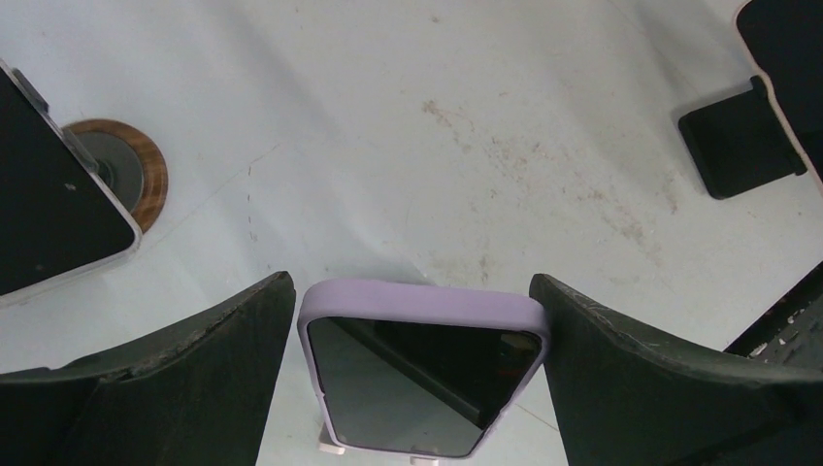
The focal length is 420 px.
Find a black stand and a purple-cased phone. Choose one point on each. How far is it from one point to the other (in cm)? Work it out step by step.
Black stand: at (744, 154), depth ≈ 30.6 cm
Purple-cased phone: at (373, 300), depth ≈ 11.1 cm
Gap in the image plane ≈ 26.7 cm
Depth gap = 30.6 − 11.1 = 19.5 cm
Distance = √(gap in the image plane² + depth gap²) = √(26.7² + 19.5²) = 33.1 cm
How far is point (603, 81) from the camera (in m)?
0.317
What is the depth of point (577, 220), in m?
0.300
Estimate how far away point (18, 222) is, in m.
0.185
